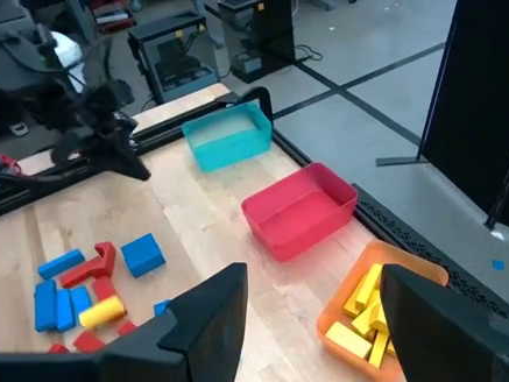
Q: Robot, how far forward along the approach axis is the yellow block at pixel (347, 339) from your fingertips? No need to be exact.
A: Approximately 13in.
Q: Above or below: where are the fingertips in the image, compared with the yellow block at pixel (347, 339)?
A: Above.
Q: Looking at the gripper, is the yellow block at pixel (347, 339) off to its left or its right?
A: Right.
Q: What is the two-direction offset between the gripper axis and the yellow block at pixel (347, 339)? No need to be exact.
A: 3in right; 12in down.
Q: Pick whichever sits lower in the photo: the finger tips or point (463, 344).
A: Point (463, 344).
